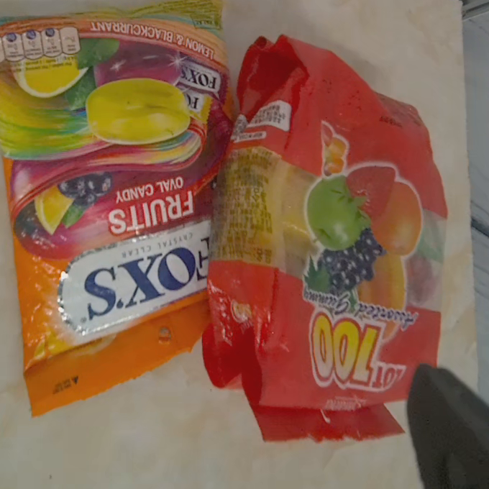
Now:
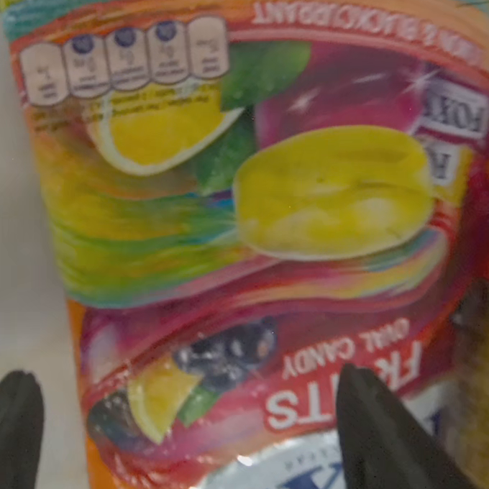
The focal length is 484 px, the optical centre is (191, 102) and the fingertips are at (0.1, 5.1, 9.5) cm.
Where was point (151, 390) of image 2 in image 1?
[47, 204]
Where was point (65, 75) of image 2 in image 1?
[3, 50]
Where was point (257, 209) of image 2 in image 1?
[98, 116]
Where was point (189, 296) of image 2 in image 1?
[65, 158]
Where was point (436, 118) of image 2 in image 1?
[188, 79]
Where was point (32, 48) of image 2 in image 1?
out of view
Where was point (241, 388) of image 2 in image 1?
[94, 207]
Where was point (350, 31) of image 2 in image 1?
[138, 36]
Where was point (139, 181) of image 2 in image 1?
[39, 100]
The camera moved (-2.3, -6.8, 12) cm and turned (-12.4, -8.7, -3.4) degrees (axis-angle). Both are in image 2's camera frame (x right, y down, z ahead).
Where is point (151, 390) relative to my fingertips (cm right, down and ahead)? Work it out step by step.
Same point in image 1: (47, 204)
Lens distortion: small
Without the rotation = (47, 204) rotated by (12.4, 8.7, 3.4) degrees = (124, 90)
Shift in y = 90 − 390 = -300 px
Pixels from centre = 90 − 102 = -12 px
Depth = (focal length × move down − pixels from centre × move ahead) / shift = (484 × (-6.8) − (-12) × 12) / (-300) = (-3291.2 − (-144)) / (-300) = -3147.2 / (-300) = 10.5 cm
Right of the camera ≈ -0.9 cm
Down from the camera ≈ 5.8 cm
Offset = (right, down, depth) − fingertips = (-0.9, 5.8, 10.5) − (0.1, 5.1, 9.5) = (-1.0, 0.7, 1.0) cm
Would closing now pinch that exact spot? maybe
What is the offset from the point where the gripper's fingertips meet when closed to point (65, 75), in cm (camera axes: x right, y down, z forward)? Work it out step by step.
Same point in image 1: (3, 50)
Lens distortion: small
Without the rotation = (3, 50) rotated by (12.4, 8.7, 3.4) degrees = (83, -64)
Shift in y = -64 − 75 = -139 px
Pixels from centre = -64 − 102 = -166 px
Depth = (focal length × move down − pixels from centre × move ahead) / shift = (484 × (-6.8) − (-166) × 12) / (-139) = (-3291.2 − (-1992)) / (-139) = -1299.2 / (-139) = 9.3 cm
Right of the camera = (x − centre x) × depth / focal length = (65 − 191) × 9.3 / 484 = -2.4 cm
Down from the camera = (y − centre y) × depth / focal length = (75 − 102) × 9.3 / 484 = -0.5 cm
Offset = (right, down, depth) − fingertips = (-2.4, -0.5, 9.3) − (0.1, 5.1, 9.5) = (-2.5, -5.6, -0.2) cm
Would closing now pinch that exact spot? no
